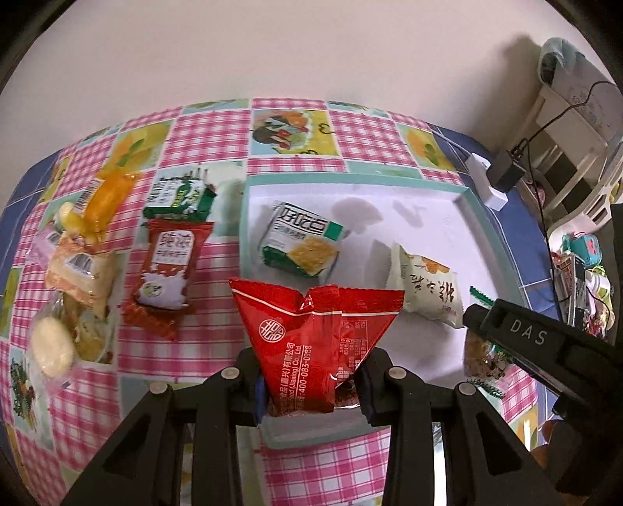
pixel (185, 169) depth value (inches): 9.7
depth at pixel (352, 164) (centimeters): 28.5
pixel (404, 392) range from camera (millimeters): 66
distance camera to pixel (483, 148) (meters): 0.430
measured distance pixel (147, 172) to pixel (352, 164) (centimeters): 26.8
